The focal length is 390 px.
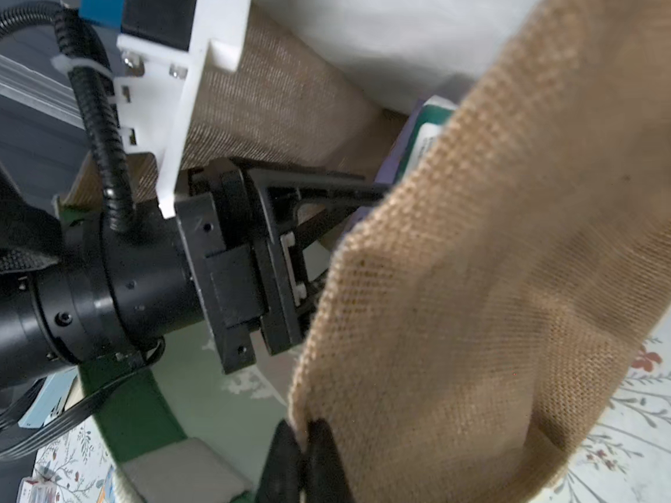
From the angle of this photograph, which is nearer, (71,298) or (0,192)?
(0,192)

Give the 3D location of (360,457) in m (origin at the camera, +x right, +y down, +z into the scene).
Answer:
(0.006, 0.050, 0.108)

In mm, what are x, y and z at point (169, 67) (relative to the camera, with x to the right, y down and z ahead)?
(-63, -65, 140)

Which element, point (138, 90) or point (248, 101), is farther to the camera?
point (248, 101)

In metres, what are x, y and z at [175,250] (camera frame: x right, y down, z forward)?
(-0.062, -0.001, 0.147)

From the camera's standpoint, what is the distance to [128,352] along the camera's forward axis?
0.15m

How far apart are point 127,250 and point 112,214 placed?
14 mm

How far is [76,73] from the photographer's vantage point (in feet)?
0.42

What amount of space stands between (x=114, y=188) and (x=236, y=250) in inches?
1.99

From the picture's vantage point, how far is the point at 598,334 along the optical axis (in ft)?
0.66

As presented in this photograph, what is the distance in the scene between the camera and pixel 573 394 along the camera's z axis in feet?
0.69

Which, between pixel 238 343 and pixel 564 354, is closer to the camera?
pixel 238 343

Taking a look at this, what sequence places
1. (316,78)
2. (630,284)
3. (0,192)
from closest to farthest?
(0,192), (630,284), (316,78)

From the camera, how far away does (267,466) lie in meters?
0.08

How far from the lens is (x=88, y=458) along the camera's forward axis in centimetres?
53.9

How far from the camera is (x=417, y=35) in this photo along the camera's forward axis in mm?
174

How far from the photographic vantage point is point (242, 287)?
13.9 centimetres

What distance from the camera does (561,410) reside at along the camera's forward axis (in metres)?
0.21

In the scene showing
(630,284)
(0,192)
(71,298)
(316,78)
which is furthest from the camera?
(316,78)

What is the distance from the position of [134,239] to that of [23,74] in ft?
2.40

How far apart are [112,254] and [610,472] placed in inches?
11.16

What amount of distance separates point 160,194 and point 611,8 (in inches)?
5.41

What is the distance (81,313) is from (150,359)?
0.04 meters
